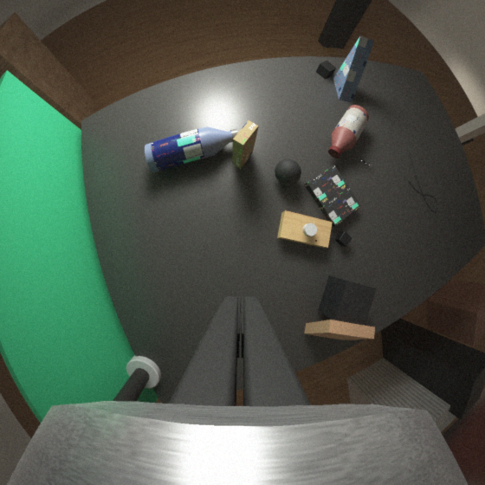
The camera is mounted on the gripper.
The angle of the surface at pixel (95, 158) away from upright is 90 degrees.
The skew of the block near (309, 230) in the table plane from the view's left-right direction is 11 degrees.
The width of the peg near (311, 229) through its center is 1.0 in.
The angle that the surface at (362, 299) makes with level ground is 0 degrees.
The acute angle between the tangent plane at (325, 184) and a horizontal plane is 0 degrees.
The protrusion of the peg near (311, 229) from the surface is 0.6 in.
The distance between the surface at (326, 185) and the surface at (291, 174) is 3.7 in.
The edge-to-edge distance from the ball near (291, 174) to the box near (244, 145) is 2.4 in.
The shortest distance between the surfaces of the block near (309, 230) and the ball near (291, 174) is 2.2 in.
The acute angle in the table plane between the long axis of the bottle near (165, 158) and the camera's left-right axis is 14 degrees.
